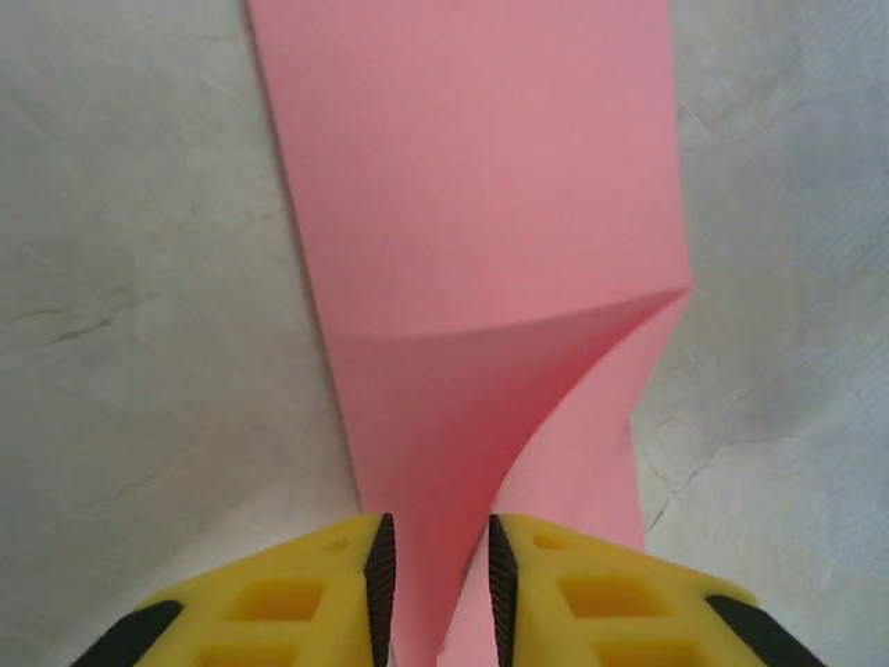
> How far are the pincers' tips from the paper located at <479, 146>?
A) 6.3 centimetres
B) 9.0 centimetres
B
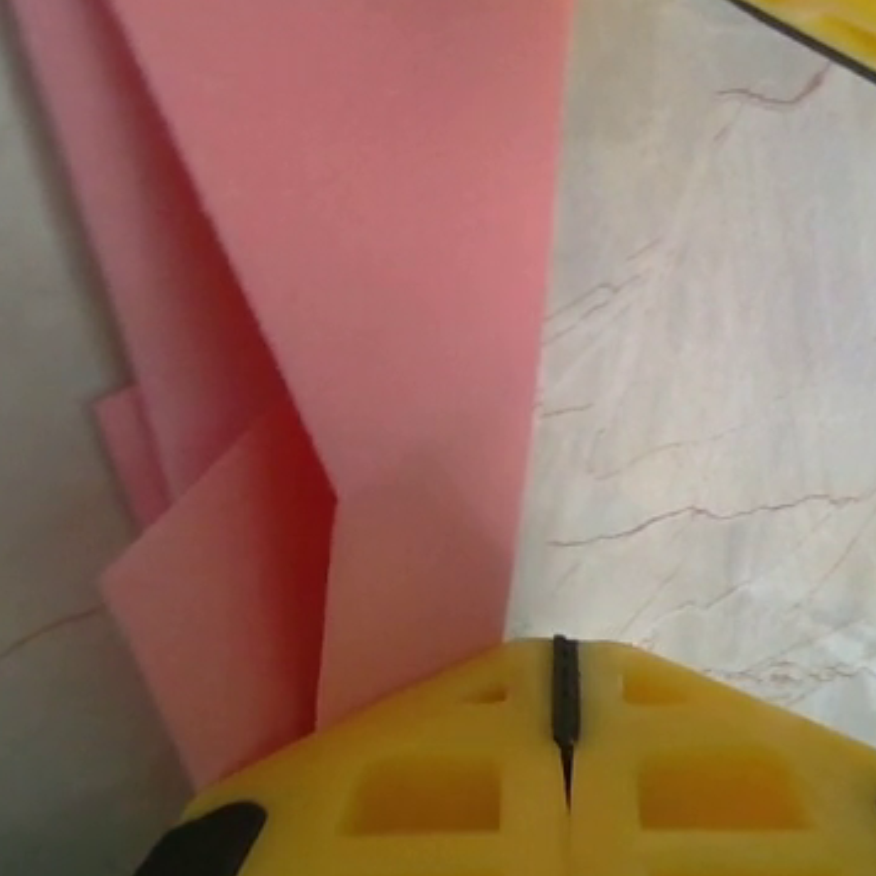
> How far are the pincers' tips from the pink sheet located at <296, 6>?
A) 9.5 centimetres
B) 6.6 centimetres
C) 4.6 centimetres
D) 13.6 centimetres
B
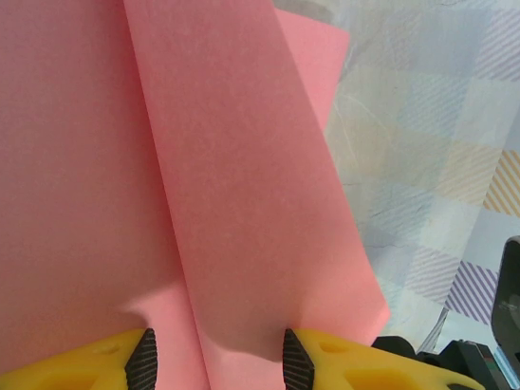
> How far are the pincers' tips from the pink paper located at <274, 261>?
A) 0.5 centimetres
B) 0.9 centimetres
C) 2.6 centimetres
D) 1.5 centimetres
C
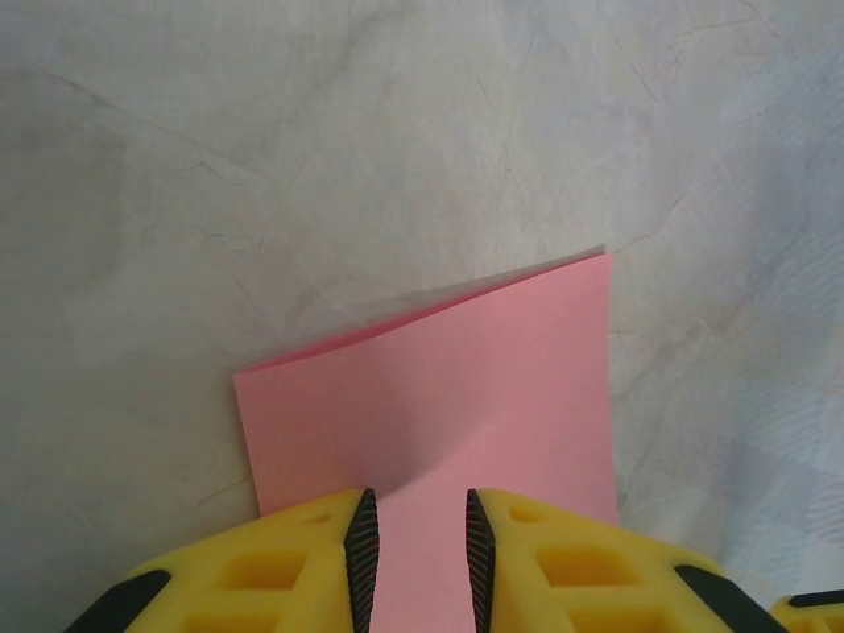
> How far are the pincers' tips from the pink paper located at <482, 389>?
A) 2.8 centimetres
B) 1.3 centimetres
A
